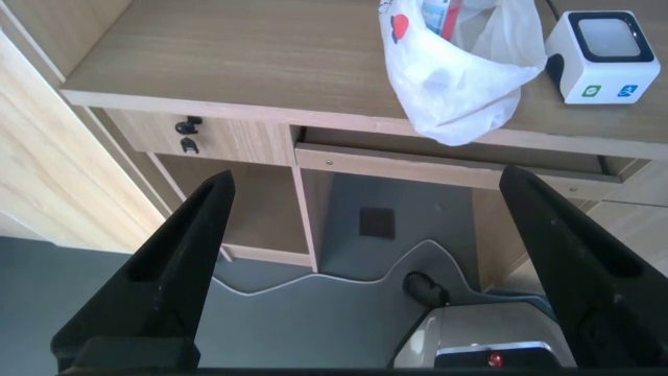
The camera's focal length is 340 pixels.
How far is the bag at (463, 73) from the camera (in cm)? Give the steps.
Physical size ≈ 15.8 cm
Edges: (388, 73), (539, 73)
Size in the image = 539 - 388 = 151 px
Depth = focal length × physical size / size in the image = 340 × 15.8 / 151 = 35.6 cm
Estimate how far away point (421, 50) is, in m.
0.330
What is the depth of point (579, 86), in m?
0.406
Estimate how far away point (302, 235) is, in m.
0.919
